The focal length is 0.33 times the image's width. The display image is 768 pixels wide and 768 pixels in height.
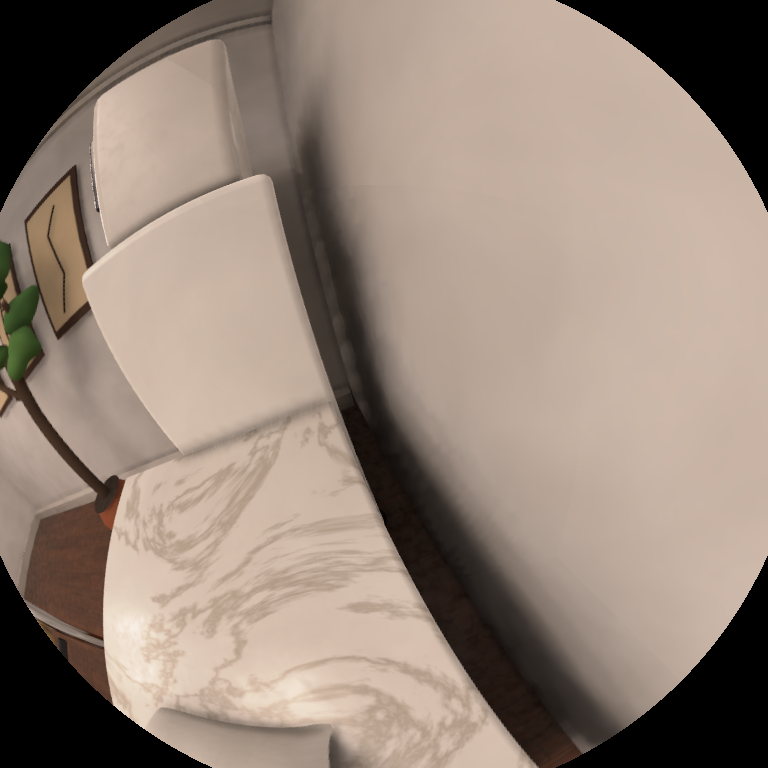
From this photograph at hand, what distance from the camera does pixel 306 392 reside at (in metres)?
0.488

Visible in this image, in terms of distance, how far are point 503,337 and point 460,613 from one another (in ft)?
3.223

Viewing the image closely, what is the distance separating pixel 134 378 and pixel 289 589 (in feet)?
1.481

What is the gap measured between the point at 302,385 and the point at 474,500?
386mm

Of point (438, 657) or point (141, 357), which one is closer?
point (438, 657)

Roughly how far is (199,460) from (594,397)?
2.076 feet

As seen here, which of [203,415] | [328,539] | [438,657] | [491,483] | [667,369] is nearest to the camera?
[667,369]

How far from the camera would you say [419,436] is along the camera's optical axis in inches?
22.96

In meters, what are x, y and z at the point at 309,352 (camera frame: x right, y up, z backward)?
(-0.136, 0.058, -0.448)

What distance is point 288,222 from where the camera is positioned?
3.345ft

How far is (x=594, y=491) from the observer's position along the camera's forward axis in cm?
14.7

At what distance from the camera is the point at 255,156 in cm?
75.4

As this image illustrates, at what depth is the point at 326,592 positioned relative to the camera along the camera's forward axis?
0.742 feet

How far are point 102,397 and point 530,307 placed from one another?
6.972 feet

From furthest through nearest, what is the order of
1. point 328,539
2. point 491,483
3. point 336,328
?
1. point 336,328
2. point 491,483
3. point 328,539

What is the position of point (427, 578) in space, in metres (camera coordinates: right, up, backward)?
(0.167, -0.748, -0.765)

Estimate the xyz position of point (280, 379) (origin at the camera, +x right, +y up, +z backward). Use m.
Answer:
(-0.195, 0.008, -0.451)

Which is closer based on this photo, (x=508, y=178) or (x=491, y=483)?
(x=508, y=178)

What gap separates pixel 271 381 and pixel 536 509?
468 millimetres

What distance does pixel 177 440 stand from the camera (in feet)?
1.355

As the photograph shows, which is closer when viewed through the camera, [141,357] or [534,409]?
[534,409]

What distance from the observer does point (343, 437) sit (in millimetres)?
436

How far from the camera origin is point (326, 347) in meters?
1.473
